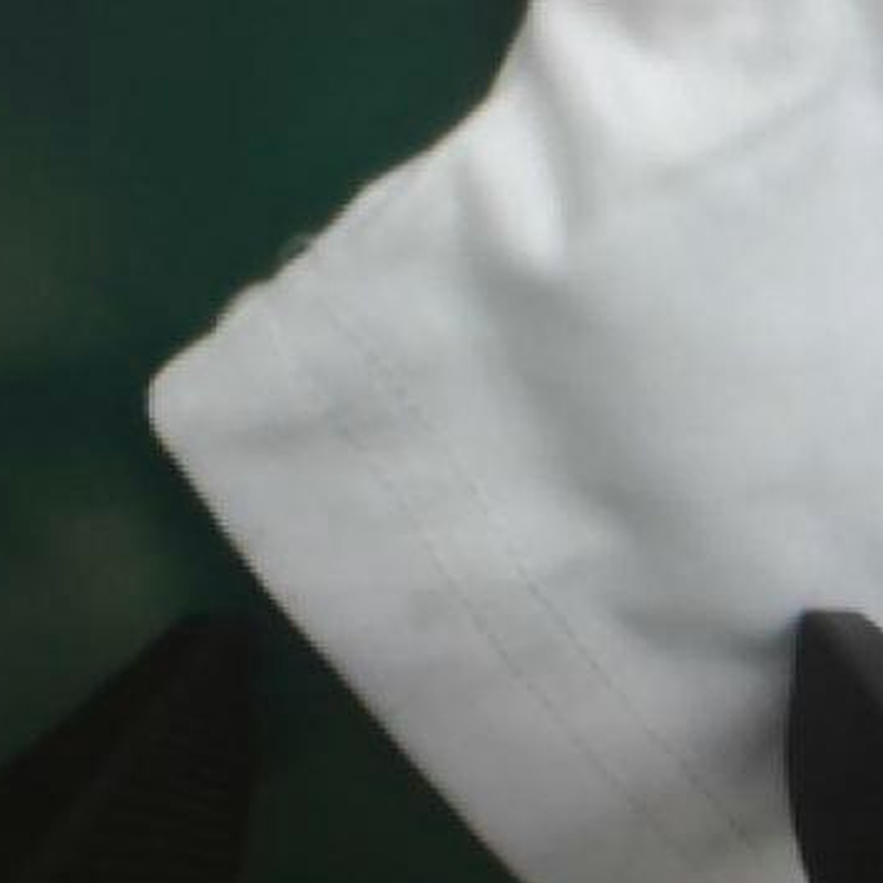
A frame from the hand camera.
| the cloth at pixel (861, 254) depth value (inches) | 4.4 |
| gripper-frame vertical shift to the cloth at pixel (861, 254) (inches) | up 1.7 |
| the cloth at pixel (861, 254) sideways correction (inches) | right 1.2 |
